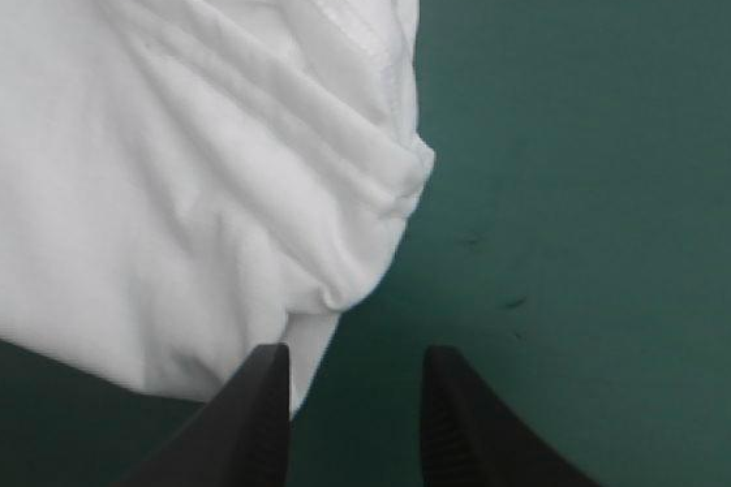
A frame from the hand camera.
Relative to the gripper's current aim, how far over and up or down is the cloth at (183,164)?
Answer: Left: 4.9 centimetres, up: 2.4 centimetres
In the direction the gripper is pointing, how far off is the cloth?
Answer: 7.5 centimetres
